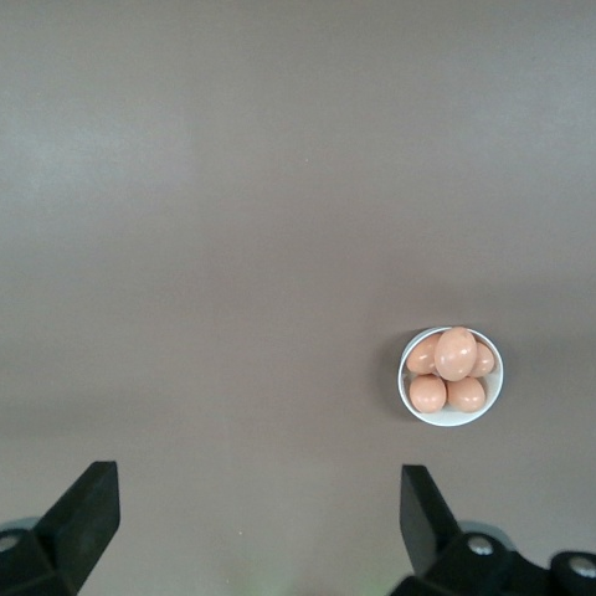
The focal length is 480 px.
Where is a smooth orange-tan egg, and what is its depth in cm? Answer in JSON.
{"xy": [426, 390], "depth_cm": 55.3}
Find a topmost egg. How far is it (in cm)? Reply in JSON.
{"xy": [457, 348], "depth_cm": 52.7}
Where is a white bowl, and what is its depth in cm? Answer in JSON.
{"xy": [448, 416], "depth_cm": 57.4}
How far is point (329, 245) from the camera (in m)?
0.56
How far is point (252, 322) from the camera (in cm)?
58.1
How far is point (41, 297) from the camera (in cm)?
57.7
